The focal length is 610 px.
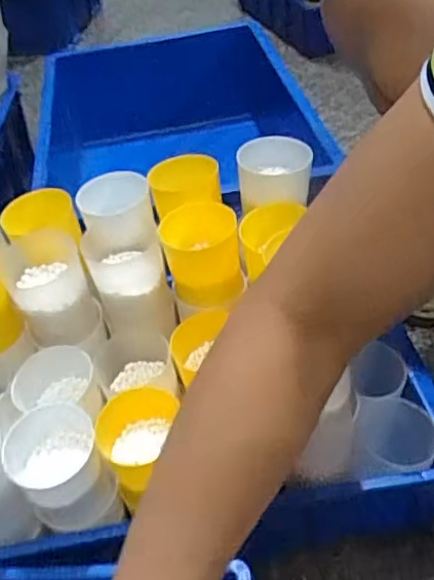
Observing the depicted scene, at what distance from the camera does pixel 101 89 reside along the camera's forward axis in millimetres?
987

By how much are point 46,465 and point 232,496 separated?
0.661ft

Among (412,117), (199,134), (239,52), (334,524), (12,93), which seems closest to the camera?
(412,117)

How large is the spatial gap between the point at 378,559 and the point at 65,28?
1254 mm

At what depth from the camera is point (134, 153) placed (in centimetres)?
106.7

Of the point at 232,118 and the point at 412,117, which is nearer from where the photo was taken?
the point at 412,117

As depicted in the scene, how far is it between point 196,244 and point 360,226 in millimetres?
280

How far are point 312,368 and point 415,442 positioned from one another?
0.22 m

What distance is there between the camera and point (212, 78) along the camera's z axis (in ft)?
3.32

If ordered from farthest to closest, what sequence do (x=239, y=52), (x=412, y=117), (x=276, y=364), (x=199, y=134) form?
(x=199, y=134)
(x=239, y=52)
(x=276, y=364)
(x=412, y=117)

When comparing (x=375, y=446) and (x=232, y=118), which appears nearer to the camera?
(x=375, y=446)

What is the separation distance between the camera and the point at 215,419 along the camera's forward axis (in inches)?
11.95

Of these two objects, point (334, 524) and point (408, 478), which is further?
point (334, 524)

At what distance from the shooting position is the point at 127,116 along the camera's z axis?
1.03 metres

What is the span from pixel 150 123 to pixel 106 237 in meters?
0.59

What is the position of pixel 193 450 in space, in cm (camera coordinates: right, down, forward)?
(-1.2, 7.8, 30.4)

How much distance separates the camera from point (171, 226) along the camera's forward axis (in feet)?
1.69

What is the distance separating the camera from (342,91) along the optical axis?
1.09 meters

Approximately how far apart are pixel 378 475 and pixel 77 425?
23.0 cm

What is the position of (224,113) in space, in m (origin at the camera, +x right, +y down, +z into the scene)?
(0.013, -0.309, 1.057)

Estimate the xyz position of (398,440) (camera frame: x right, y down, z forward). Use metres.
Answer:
(0.141, 0.116, 0.486)

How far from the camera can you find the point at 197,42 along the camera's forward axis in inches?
37.53

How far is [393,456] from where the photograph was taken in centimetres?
47.6
